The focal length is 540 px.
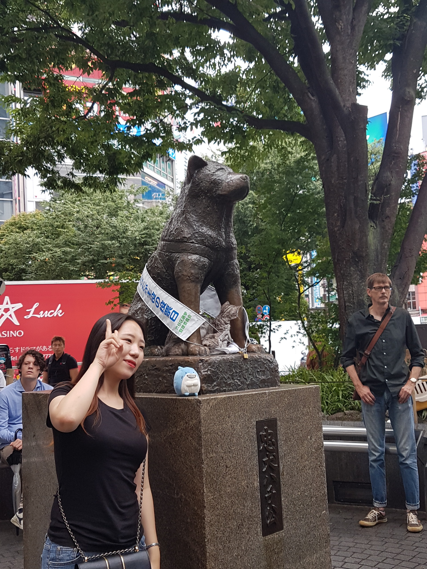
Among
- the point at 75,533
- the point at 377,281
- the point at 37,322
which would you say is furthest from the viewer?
the point at 37,322

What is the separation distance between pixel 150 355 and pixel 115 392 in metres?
1.10

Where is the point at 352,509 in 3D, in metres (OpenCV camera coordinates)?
(1.36, 2.20, 5.30)

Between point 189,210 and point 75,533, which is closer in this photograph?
point 75,533

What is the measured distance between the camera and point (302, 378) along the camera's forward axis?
29.8 ft

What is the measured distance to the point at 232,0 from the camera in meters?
7.95

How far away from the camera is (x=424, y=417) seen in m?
6.59

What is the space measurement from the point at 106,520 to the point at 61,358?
637 centimetres

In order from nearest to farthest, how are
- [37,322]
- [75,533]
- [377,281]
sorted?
[75,533] < [377,281] < [37,322]

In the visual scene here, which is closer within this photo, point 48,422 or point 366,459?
point 48,422

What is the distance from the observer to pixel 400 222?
34.0 ft

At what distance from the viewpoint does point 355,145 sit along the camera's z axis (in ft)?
25.5

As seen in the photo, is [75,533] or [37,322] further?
[37,322]

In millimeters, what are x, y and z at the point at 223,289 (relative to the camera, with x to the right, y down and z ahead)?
(68, 32, 3648)

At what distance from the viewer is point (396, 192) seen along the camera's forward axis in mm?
8406

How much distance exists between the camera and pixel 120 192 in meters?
28.1

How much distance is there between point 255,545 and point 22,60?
836 cm

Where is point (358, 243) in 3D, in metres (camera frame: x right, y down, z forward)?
(2.12, -0.59, 7.93)

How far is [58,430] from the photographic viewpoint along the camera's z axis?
2.09 metres

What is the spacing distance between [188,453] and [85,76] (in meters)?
35.5

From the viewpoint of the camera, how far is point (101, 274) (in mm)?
25594

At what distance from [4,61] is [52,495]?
7593 mm

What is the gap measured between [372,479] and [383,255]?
4.32 m
